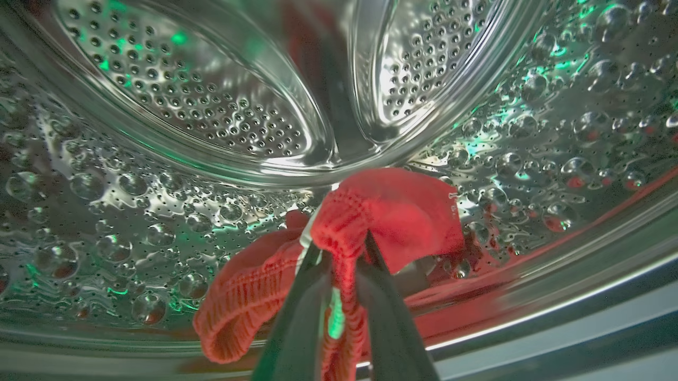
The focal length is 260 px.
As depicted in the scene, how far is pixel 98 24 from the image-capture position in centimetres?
19.8

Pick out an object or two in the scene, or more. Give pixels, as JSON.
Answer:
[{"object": "steel drum", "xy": [201, 106]}, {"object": "red garment", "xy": [408, 212]}]
